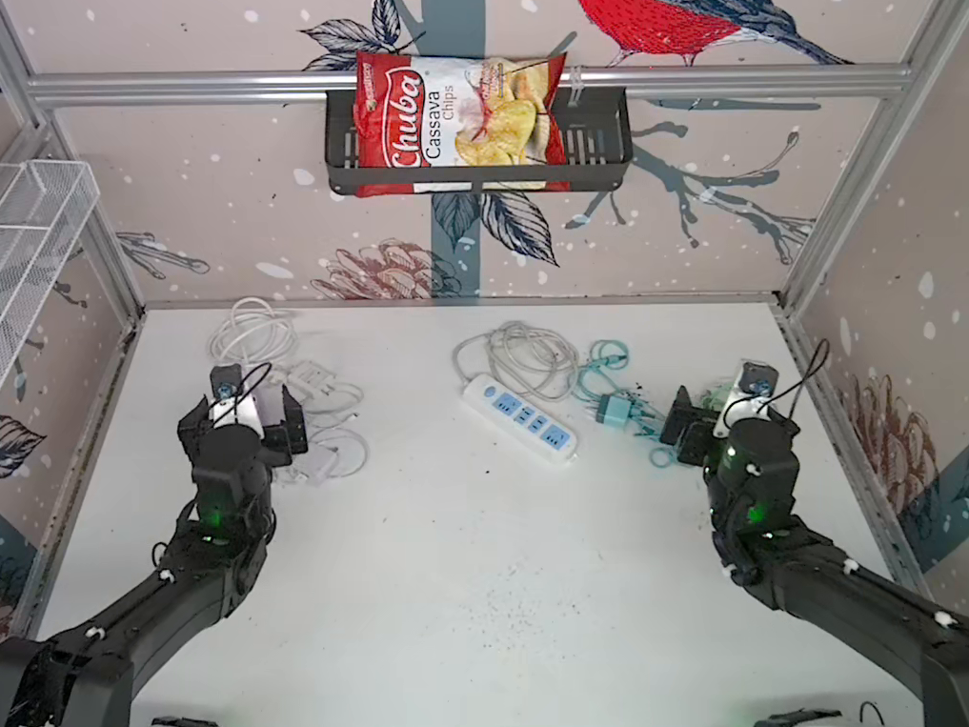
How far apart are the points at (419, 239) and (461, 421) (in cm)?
34.2
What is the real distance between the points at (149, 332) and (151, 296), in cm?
10.3
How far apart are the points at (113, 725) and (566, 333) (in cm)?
95.6
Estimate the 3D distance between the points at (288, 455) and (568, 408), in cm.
48.2
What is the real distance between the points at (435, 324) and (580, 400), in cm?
28.7
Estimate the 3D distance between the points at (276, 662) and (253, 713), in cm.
7.1
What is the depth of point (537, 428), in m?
1.041
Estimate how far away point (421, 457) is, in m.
1.039
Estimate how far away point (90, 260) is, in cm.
117.4
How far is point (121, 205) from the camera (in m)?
1.132
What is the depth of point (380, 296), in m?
1.284
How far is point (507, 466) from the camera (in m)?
1.041
